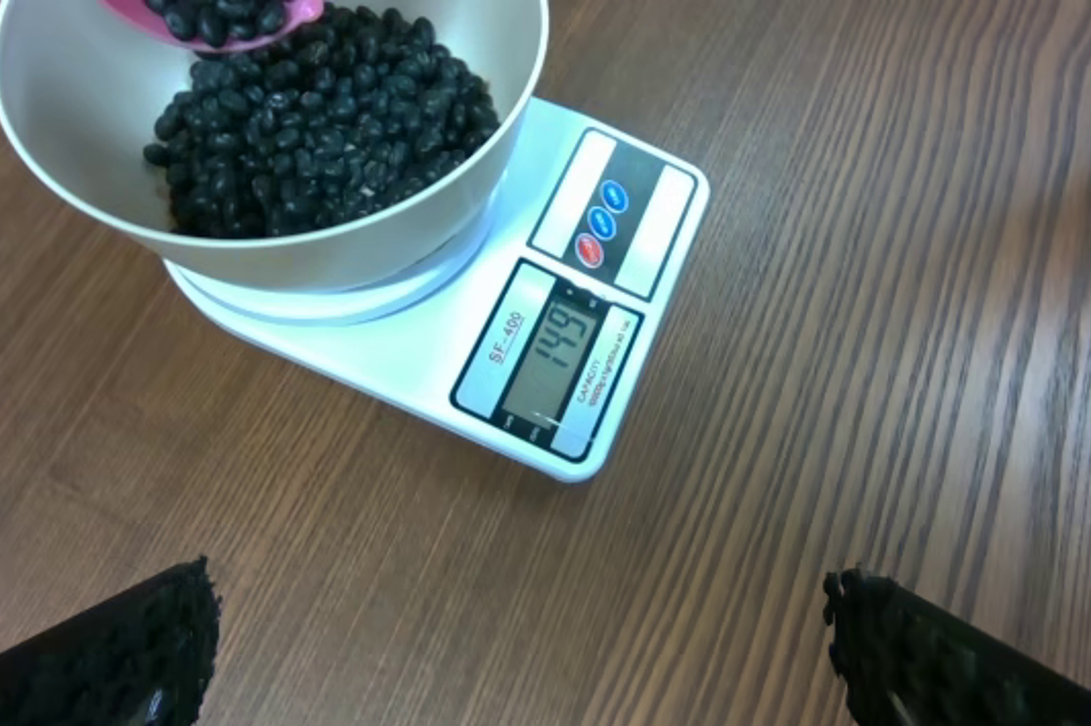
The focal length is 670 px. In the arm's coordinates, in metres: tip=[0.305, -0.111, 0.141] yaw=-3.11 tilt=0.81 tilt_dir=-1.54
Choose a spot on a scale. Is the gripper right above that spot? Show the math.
Scale: pixel (500, 338)
Spot straight below the gripper: (537, 610)
Offset right in the picture ≈ -0.015 m
Offset up in the picture ≈ 0.099 m
Picture right, in the arm's axes = (cos(yaw), sin(yaw)) = (cos(-3.11), sin(-3.11)) = (-1.000, -0.032)
Picture up, in the arm's axes = (-sin(yaw), cos(yaw)) = (0.032, -1.000)
Move = offset right · picture right + offset up · picture up = -0.015 · (-1.000, -0.032) + 0.099 · (0.032, -1.000) = (0.018, -0.099) m
New position = tip + move = (0.305, -0.111) + (0.018, -0.099) = (0.323, -0.210) m
Length of the move = √(0.018² + (-0.099)²) = 0.101 m
Lined up (within 0.02 m)? 0.101 ≥ 0.02, so no
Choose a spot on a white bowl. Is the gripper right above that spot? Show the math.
White bowl: pixel (84, 78)
Spot straight below the gripper: (537, 610)
Offset right in the picture ≈ -0.157 m
Offset up in the picture ≈ 0.169 m
Picture right, in the arm's axes = (cos(yaw), sin(yaw)) = (cos(-3.11), sin(-3.11)) = (-1.000, -0.032)
Picture up, in the arm's axes = (-sin(yaw), cos(yaw)) = (0.032, -1.000)
Move = offset right · picture right + offset up · picture up = -0.157 · (-1.000, -0.032) + 0.169 · (0.032, -1.000) = (0.162, -0.164) m
New position = tip + move = (0.305, -0.111) + (0.162, -0.164) = (0.467, -0.275) m
Length of the move = √(0.162² + (-0.164)²) = 0.231 m
Lined up (within 0.02 m)? 0.231 ≥ 0.02, so no
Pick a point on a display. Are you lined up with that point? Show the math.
Display: pixel (568, 328)
Spot straight below the gripper: (537, 610)
Offset right in the picture ≈ 0.011 m
Offset up in the picture ≈ 0.105 m
Picture right, in the arm's axes = (cos(yaw), sin(yaw)) = (cos(-3.11), sin(-3.11)) = (-1.000, -0.032)
Picture up, in the arm's axes = (-sin(yaw), cos(yaw)) = (0.032, -1.000)
Move = offset right · picture right + offset up · picture up = 0.011 · (-1.000, -0.032) + 0.105 · (0.032, -1.000) = (-0.008, -0.105) m
New position = tip + move = (0.305, -0.111) + (-0.008, -0.105) = (0.297, -0.216) m
Length of the move = √((-0.008)² + (-0.105)²) = 0.105 m
Lined up (within 0.02 m)? 0.105 ≥ 0.02, so no
